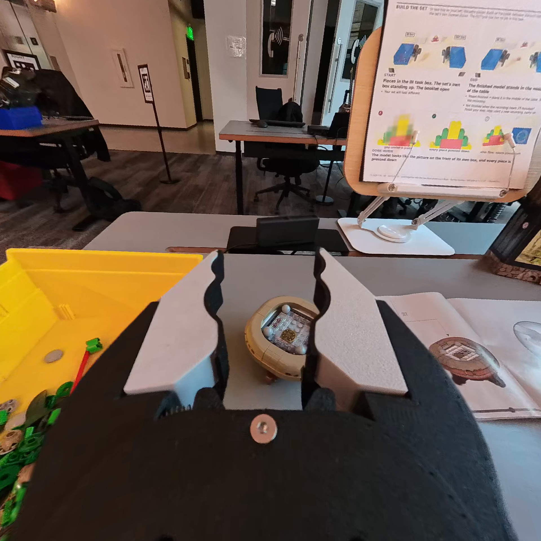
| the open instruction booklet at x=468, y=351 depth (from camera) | 28.7 centimetres |
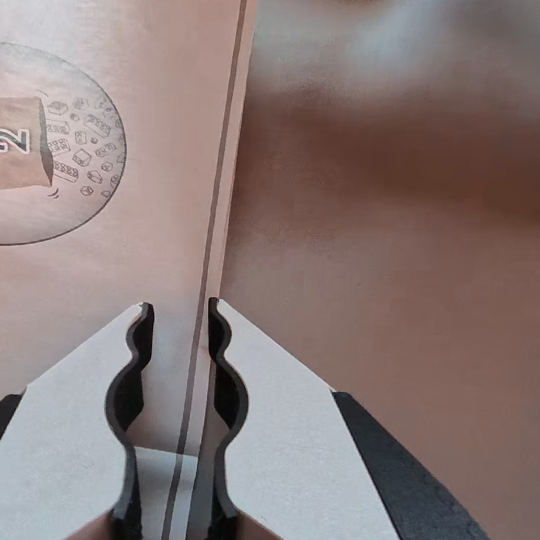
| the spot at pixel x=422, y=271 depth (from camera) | 20.4 centimetres |
